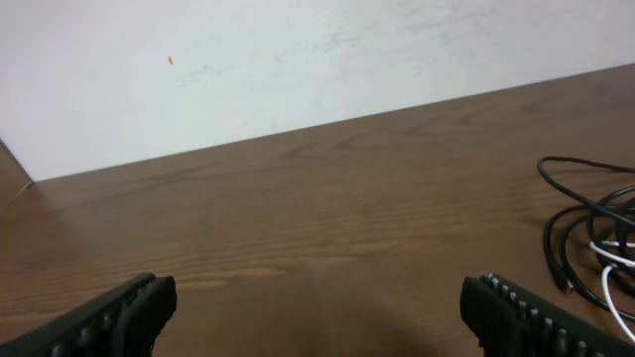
Q: I need to know which is nearer the camera, pixel (621, 131) or pixel (490, 77). Return JSON.
A: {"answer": "pixel (621, 131)"}
Q: I need to know which is nearer the camera, pixel (184, 54) or pixel (413, 209). Return JSON.
A: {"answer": "pixel (413, 209)"}
Q: I need to know which is nearer the camera, pixel (167, 107) or pixel (110, 207). Return JSON.
A: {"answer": "pixel (110, 207)"}
